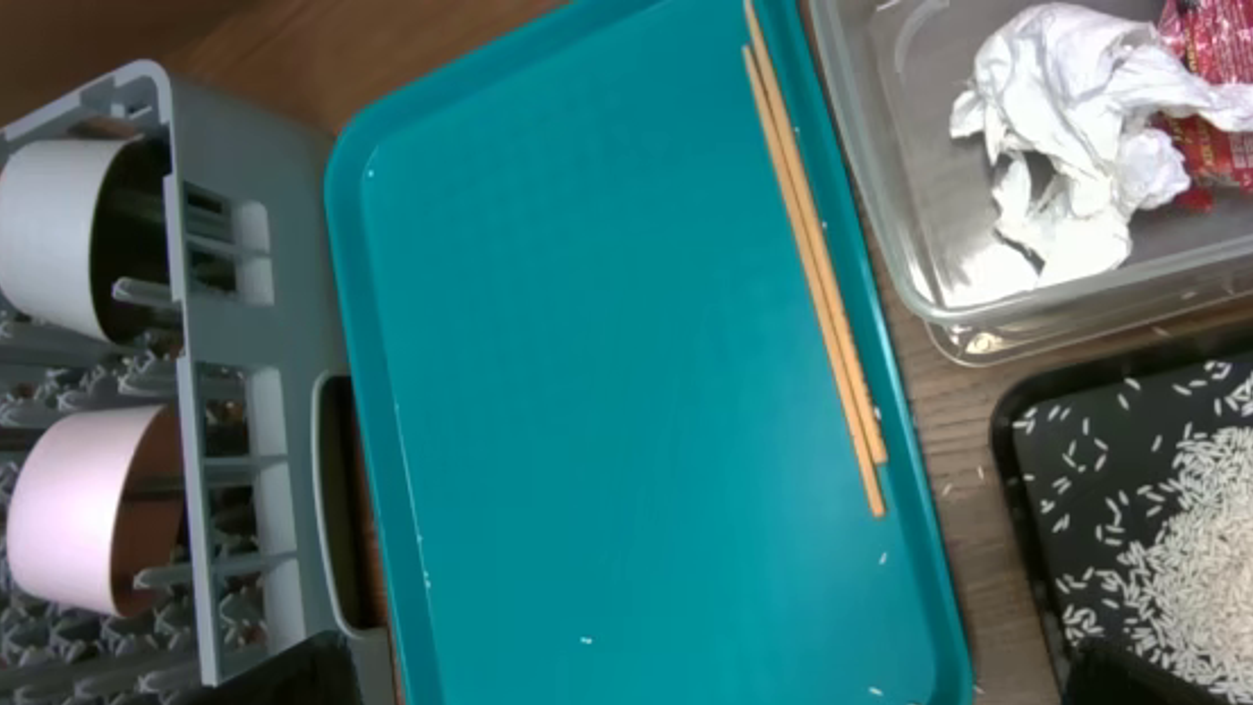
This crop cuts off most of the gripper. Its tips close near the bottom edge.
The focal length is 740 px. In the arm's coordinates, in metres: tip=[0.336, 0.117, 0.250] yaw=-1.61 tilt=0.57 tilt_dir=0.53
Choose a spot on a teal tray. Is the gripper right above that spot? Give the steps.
Teal tray: pixel (680, 638)
Going straight down, the gripper lands at: (892, 506)
Gap right in the image ≈ -0.103 m
Gap up in the image ≈ -0.070 m
Image right, in the arm's axes = (cos(yaw), sin(yaw)) = (cos(-1.61), sin(-1.61)) = (-0.039, -0.999)
Image up, in the arm's axes = (-sin(yaw), cos(yaw)) = (0.999, -0.039)
Move = gap right × image right + gap up × image up = -0.103 × (-0.039, -0.999) + (-0.070) × (0.999, -0.039) = (-0.066, 0.106) m
Target = tip + move = (0.336, 0.117) + (-0.066, 0.106) = (0.270, 0.223) m
Length of the move = √((-0.066)² + 0.106²) = 0.125 m
Lined up (within 0.02 m)? 0.125 ≥ 0.02, so no
